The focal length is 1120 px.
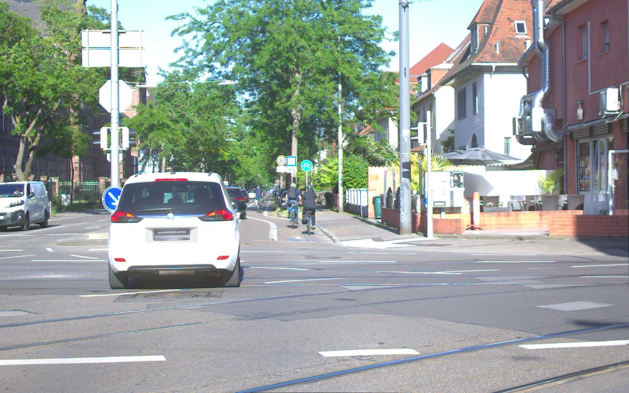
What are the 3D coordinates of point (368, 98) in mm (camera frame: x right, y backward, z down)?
(3263, -65940, -5466)

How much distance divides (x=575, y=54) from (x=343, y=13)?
25.5 metres

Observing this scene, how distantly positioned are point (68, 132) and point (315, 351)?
63.6 meters

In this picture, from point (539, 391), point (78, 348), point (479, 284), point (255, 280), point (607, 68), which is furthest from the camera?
point (607, 68)

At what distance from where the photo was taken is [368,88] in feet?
199

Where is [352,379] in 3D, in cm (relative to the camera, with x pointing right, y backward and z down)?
(31, -874, 145)

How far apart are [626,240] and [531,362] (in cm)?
1903

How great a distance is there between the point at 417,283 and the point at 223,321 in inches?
205

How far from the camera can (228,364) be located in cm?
926

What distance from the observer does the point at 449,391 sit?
838 cm

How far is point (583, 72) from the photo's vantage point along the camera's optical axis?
38.3 m

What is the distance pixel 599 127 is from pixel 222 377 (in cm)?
2950

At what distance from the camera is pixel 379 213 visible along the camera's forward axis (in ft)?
165

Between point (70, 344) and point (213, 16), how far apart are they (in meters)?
55.4

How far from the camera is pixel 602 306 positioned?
13.8m

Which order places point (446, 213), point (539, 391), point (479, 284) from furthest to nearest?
point (446, 213), point (479, 284), point (539, 391)

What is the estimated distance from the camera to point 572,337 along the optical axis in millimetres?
11244

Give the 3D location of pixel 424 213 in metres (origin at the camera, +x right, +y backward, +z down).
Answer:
(3.32, -33.30, 0.60)

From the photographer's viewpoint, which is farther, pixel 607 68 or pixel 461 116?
pixel 461 116

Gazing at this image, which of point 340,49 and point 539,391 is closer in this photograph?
point 539,391

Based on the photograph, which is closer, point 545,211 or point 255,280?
point 255,280

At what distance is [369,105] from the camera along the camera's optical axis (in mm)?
65790

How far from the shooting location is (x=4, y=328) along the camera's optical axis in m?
11.6
